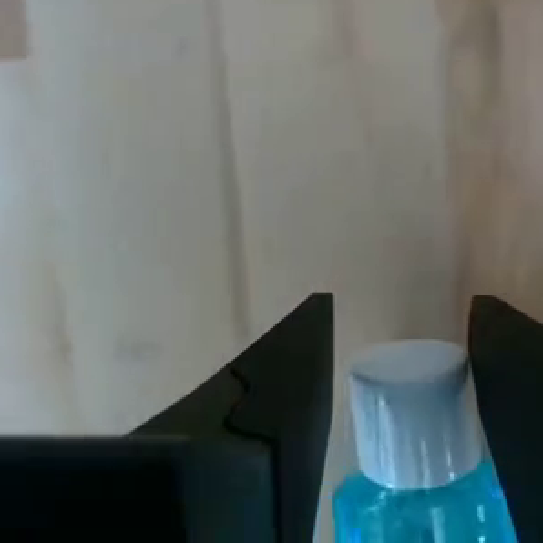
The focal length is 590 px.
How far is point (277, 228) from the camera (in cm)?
12.1
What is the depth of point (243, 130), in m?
0.12
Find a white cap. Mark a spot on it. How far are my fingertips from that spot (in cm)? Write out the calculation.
Where the fingertips would meet: pixel (403, 316), depth ≈ 10.9 cm
White cap: pixel (412, 405), depth ≈ 10.2 cm
Ahead = object depth - fingertip depth = 10.2 - 10.9 = -0.7 cm
Right of the fingertips ≈ 0.1 cm
Down from the fingertips ≈ 1.4 cm
Straight-line distance = sqrt(ahead^2 + right^2 + down^2) = sqrt((-0.7)^2 + 0.1^2 + 1.4^2) = 1.6 cm
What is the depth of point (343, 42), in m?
0.12
